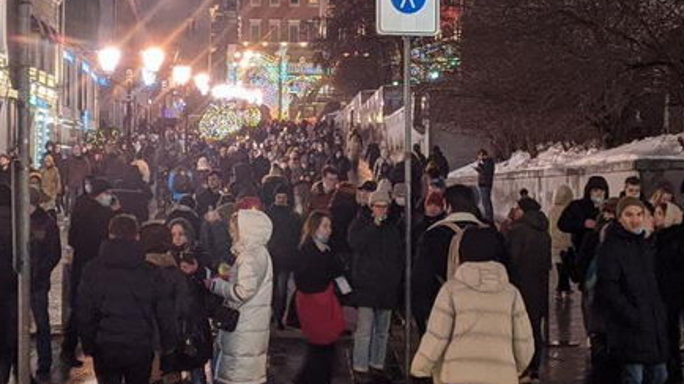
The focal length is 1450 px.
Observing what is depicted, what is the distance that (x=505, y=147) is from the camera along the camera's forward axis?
41.1m

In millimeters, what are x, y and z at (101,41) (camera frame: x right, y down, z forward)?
(-12732, -7987, 76009)

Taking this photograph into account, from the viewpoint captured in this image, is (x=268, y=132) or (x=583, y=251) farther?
(x=268, y=132)

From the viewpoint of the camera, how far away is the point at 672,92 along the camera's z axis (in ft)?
89.3

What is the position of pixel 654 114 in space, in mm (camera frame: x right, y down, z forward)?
(7364, -1860, 35111)

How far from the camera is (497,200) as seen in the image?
34.6 meters

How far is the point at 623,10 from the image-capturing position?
24.5m

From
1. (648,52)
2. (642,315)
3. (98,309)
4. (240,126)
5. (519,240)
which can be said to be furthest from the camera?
(240,126)

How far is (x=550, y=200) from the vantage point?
28.6 metres

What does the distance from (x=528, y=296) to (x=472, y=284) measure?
473 cm

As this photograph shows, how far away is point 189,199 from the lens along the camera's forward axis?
1963cm

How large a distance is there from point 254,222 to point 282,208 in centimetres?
446

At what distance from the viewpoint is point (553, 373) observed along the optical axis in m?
13.8

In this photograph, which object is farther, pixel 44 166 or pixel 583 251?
pixel 44 166

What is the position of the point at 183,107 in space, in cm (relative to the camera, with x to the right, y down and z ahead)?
(-659, -351, 6006)

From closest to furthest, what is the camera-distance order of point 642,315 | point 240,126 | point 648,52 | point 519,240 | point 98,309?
point 98,309 < point 642,315 < point 519,240 < point 648,52 < point 240,126

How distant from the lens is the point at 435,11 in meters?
10.4

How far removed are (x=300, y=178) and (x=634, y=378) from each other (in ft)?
76.7

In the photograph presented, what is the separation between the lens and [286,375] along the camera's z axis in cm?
1373

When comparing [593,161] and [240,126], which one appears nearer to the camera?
[593,161]

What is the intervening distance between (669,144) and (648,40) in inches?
71.6

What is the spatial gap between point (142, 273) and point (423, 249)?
312cm

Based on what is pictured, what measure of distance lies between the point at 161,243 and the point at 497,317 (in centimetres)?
221
